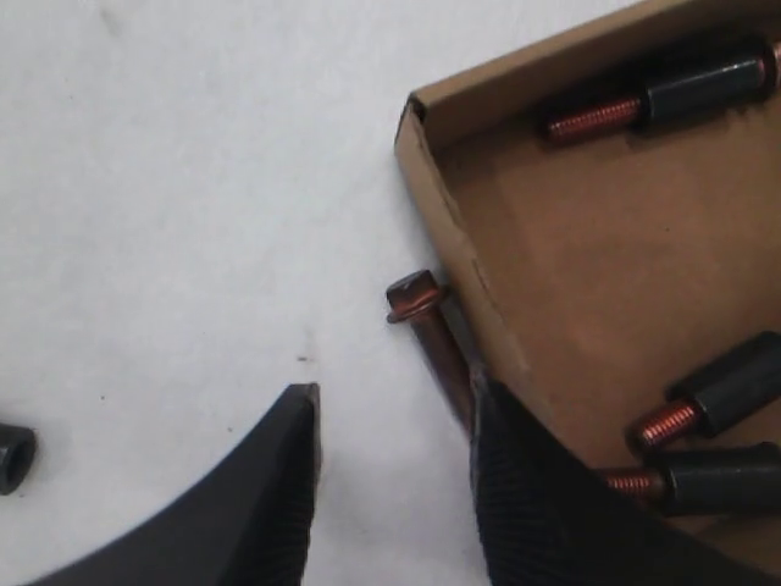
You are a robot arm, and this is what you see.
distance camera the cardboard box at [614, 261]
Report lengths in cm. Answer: around 19.1 centimeters
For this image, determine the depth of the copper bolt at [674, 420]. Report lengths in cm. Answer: around 18.0 centimeters
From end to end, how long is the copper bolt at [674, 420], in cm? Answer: around 2.2 centimeters
